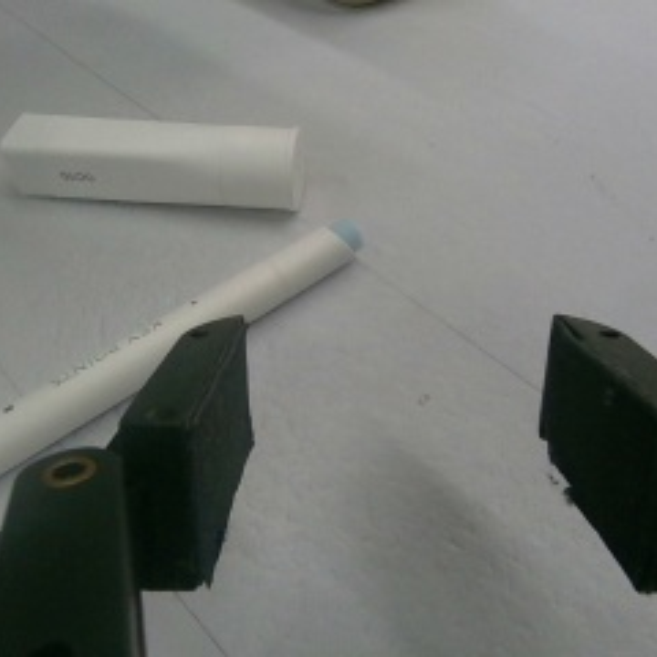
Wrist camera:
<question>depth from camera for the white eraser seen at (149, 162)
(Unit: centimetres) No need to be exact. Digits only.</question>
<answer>17</answer>
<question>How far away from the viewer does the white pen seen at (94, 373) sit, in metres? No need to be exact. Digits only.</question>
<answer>0.14</answer>
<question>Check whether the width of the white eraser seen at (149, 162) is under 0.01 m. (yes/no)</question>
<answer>No</answer>
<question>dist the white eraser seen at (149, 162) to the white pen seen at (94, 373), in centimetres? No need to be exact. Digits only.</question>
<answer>7</answer>
